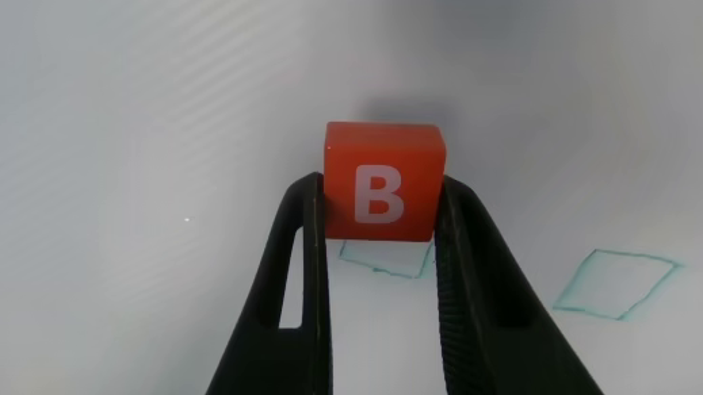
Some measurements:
what is distance of point <428, 117> to the camera
a: 16.3 cm
b: 10.8 cm
-> a: 16.3 cm
Check whether the distance from the camera to point <347, 81> is below 10 cm.
a: No
b: Yes
-> a: No
Which of point <183, 112> or point <19, 329> is the shorter distance from the camera?
a: point <19, 329>
b: point <183, 112>
-> b: point <183, 112>
Relative to the camera, is point <519, 237> farther off than point <362, 229>?
a: Yes
b: No
-> a: Yes
